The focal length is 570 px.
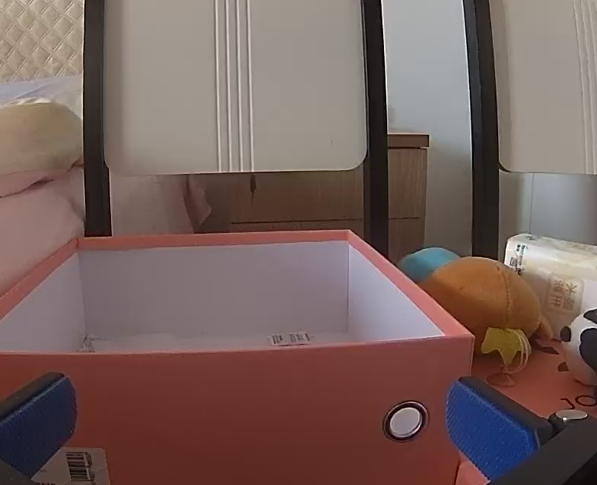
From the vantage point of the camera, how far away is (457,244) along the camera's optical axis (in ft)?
5.000

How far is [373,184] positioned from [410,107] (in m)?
0.909

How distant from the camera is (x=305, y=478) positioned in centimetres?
29.7

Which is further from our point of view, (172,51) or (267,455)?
(172,51)

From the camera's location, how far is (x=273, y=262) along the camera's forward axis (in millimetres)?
592

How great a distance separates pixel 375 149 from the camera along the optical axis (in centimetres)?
61.0

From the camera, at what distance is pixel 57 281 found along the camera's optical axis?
491 mm

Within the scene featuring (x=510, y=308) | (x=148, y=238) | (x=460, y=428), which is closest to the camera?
(x=460, y=428)

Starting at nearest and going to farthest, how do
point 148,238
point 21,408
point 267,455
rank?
point 21,408 < point 267,455 < point 148,238

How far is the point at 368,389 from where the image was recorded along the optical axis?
291 mm

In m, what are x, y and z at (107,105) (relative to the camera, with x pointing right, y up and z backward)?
(-0.204, 0.148, -0.584)

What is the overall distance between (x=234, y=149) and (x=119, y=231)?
6.42 inches

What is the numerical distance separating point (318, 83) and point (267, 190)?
17.75 inches

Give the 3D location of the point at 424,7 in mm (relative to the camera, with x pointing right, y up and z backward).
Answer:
(336, 614, -1396)

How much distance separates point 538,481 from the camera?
0.247 ft

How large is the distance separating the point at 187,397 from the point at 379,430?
10.5 centimetres

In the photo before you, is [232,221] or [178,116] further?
[232,221]

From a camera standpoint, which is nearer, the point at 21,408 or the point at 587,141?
the point at 21,408

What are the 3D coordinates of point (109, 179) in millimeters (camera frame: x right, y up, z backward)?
(-208, 70, -610)

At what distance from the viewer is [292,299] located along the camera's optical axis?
603 mm

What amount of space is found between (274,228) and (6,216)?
0.638 m

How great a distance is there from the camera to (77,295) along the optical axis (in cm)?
55.6

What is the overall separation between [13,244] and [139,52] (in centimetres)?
26.0
